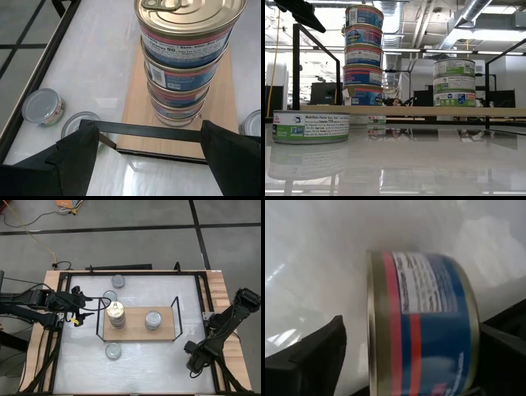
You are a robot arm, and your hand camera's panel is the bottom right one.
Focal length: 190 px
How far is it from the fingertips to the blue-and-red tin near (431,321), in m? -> Something like 0.035 m.
